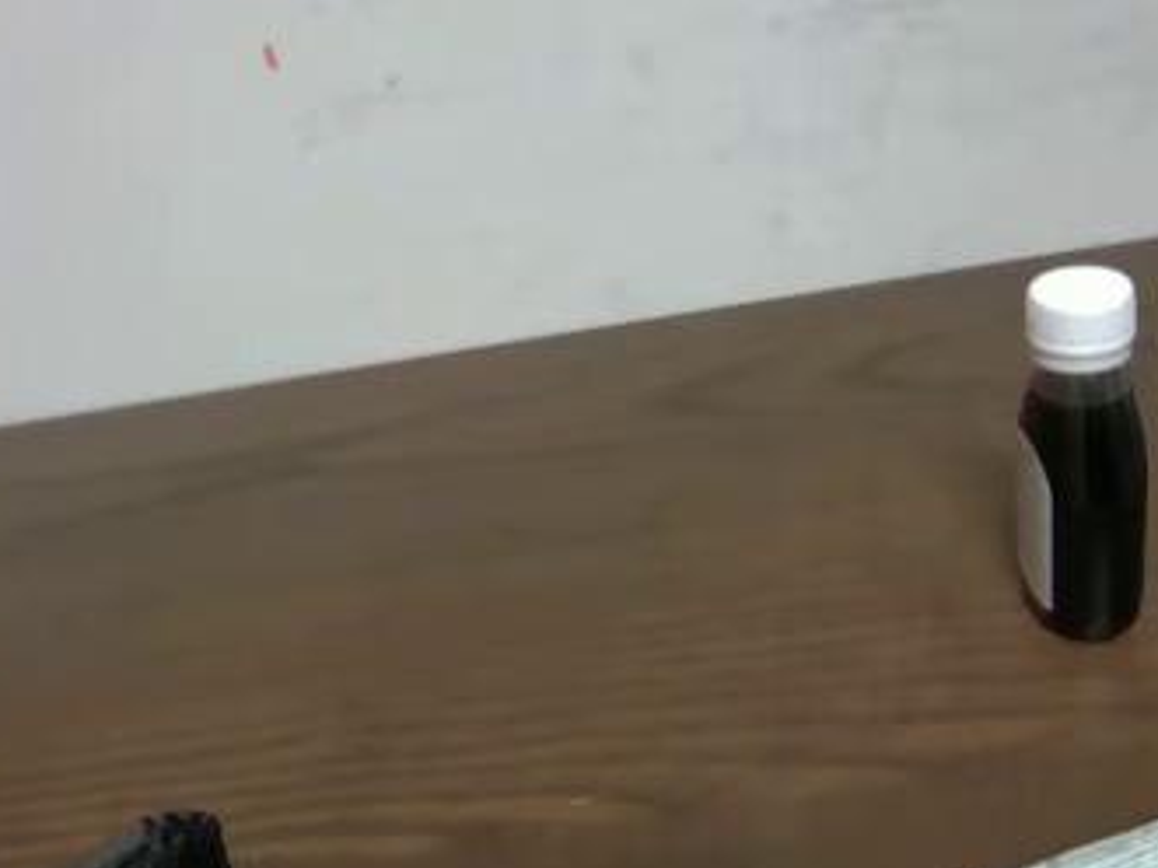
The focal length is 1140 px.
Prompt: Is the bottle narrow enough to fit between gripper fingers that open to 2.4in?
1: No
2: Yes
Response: 2

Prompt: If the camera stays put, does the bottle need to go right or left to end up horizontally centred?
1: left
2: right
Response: 1

